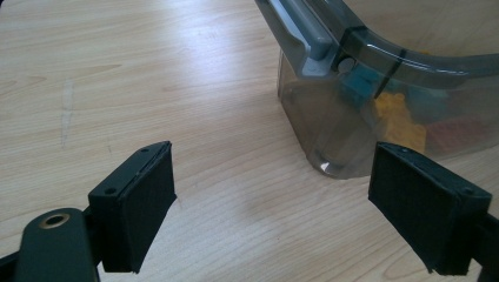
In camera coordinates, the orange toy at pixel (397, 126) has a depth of 15.6 cm.
